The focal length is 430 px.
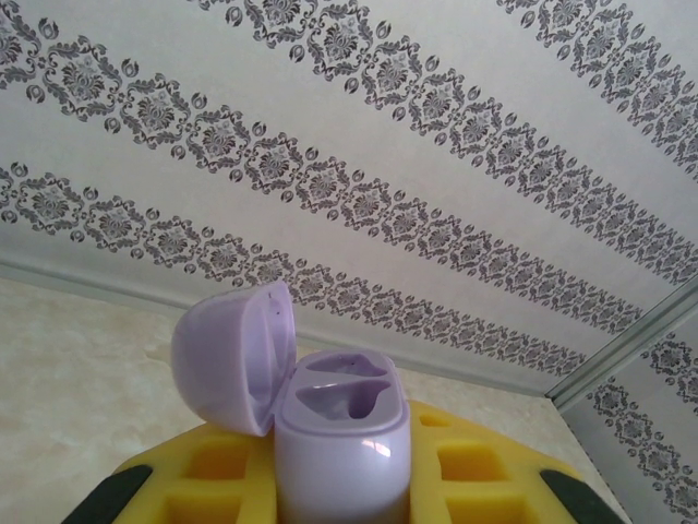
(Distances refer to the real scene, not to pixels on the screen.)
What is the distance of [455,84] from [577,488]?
0.439 metres

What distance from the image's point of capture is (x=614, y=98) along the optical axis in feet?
1.590

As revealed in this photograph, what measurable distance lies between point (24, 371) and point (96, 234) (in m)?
0.153

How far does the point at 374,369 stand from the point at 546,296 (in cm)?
69.4

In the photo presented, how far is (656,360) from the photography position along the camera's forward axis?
0.777 meters

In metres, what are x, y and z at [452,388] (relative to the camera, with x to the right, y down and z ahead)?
(0.178, 0.198, 0.692)

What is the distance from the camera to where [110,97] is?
372 mm

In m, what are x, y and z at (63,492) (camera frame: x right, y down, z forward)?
(-0.205, 0.168, 0.313)

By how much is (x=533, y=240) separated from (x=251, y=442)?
607 millimetres

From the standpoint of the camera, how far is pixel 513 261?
24.43 inches

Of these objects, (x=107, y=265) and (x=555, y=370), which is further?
(x=555, y=370)

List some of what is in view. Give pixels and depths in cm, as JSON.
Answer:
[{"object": "pale purple charging case", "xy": [346, 431], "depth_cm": 5.9}]

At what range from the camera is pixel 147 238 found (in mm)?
466

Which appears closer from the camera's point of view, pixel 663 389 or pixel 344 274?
pixel 344 274

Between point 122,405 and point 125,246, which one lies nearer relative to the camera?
point 122,405

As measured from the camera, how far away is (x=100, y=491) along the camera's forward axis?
0.060m

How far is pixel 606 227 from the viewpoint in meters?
0.620

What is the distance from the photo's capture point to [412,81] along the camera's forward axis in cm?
42.3
